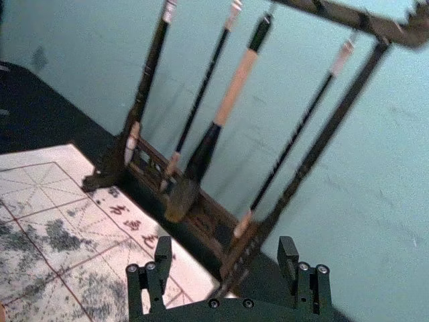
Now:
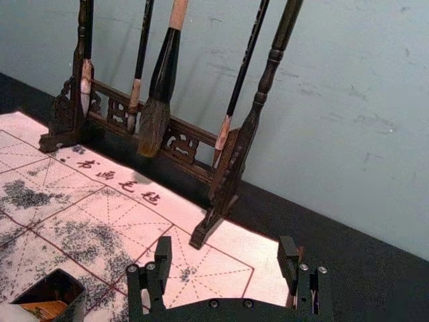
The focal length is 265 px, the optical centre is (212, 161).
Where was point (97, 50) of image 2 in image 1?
[149, 99]
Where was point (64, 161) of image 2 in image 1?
[99, 203]
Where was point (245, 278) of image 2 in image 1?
out of view
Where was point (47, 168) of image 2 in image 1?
[84, 209]
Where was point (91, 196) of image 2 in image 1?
[115, 247]
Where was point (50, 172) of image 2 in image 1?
[85, 214]
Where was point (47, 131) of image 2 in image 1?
[91, 170]
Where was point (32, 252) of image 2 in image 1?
[56, 301]
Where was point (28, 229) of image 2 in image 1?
[57, 276]
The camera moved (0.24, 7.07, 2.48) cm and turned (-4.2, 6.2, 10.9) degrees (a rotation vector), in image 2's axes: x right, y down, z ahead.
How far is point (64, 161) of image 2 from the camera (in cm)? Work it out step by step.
Match in image 1: (99, 203)
Lens distortion: small
Corrected for the turn = (99, 203) rotated by (4.2, -6.2, -10.9) degrees = (74, 209)
Parallax in y = 209 - 161 = 48 px
Pixels from centre = 209 - 161 = 48 px
Depth = (focal length × move down - pixels from centre × move ahead) / parallax = (265 × 7.07 - 48 × 2.48) / 48 = (1873.55 - 119.04) / 48 = 1754.51 / 48 = 36.6 cm
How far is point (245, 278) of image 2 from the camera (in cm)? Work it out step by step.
Match in image 1: out of view, so can't triangulate
Depth by eye ≈ 26.3 cm
